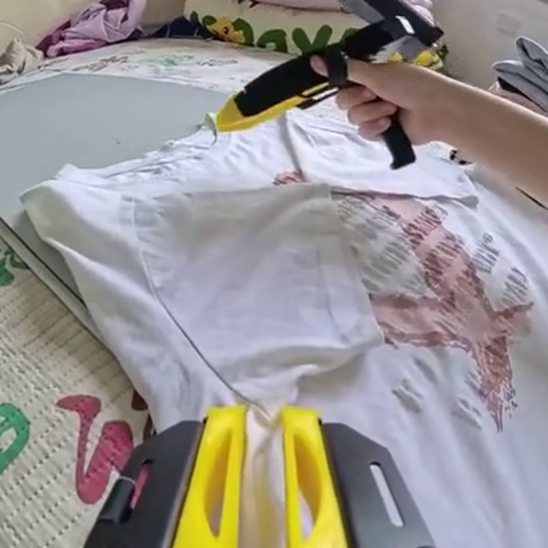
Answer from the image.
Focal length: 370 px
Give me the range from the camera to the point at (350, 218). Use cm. 36.3 centimeters
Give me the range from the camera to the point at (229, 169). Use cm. 44.1 centimeters
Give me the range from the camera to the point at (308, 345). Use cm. 23.5 centimeters
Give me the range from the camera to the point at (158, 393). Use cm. 20.0 centimeters
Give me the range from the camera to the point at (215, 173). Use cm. 42.8 centimeters
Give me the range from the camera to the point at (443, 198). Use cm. 43.4 centimeters
